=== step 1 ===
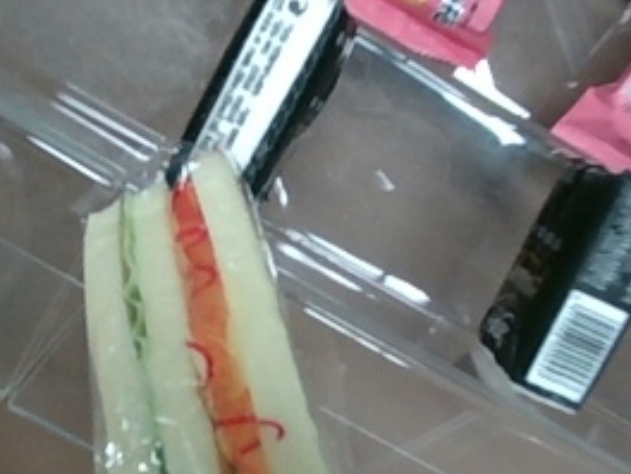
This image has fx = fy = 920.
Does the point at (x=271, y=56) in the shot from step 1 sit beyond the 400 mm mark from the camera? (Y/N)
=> N
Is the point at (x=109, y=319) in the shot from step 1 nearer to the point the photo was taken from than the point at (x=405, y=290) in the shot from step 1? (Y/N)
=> Y
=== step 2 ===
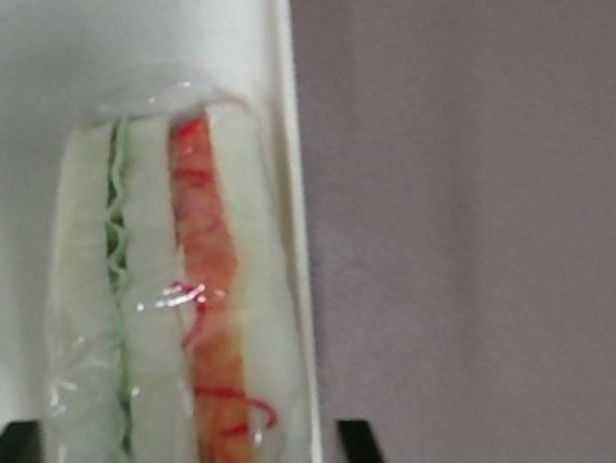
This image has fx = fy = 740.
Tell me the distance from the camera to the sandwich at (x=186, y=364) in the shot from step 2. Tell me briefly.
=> That's 151 mm.
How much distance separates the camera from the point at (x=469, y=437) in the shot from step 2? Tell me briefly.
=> Its depth is about 223 mm.
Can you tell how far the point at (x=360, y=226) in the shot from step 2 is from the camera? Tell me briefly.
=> It's roughly 208 mm from the lens.
